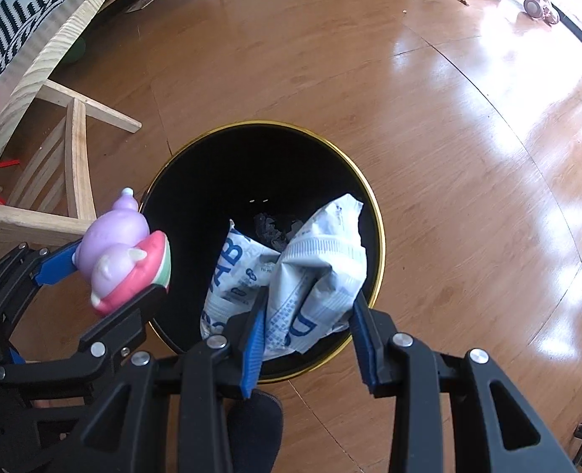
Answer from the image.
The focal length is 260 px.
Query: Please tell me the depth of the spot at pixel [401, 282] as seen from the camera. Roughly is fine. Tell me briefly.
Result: The depth of the spot at pixel [401, 282] is 0.43 m.
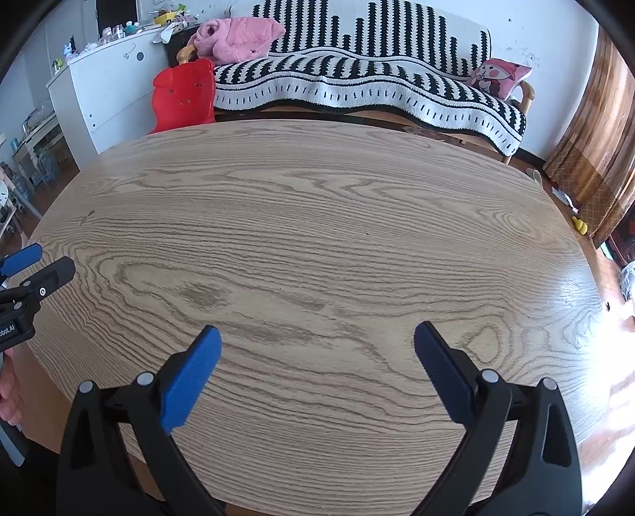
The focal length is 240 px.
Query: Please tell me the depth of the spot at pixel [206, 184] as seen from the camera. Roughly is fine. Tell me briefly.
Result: The depth of the spot at pixel [206, 184] is 0.30 m.
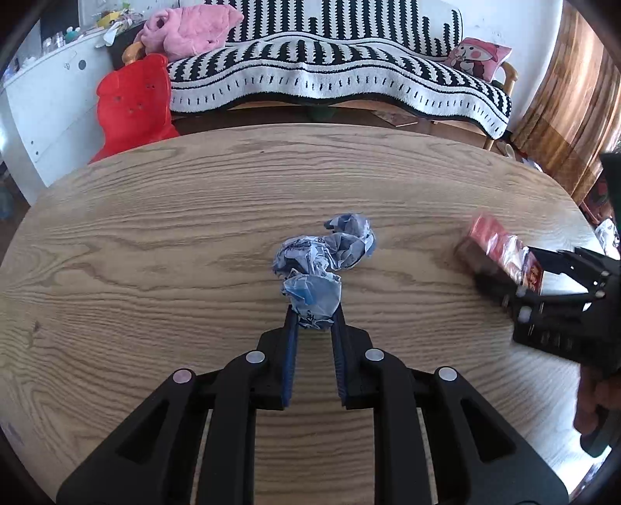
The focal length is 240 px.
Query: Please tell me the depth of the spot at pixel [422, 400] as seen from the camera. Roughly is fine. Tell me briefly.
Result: The depth of the spot at pixel [422, 400] is 0.06 m.
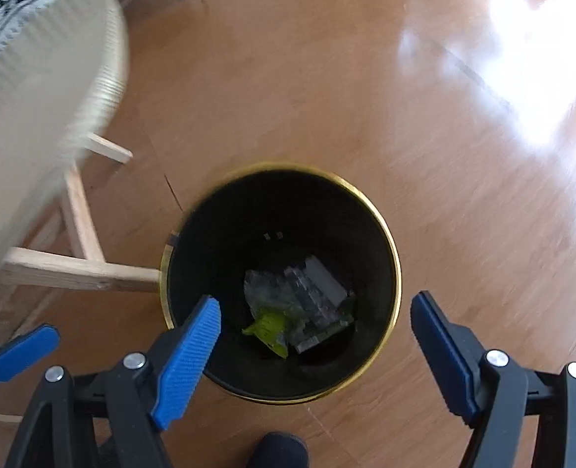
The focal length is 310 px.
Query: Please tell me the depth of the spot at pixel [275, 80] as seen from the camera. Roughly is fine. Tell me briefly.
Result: The depth of the spot at pixel [275, 80] is 0.70 m.
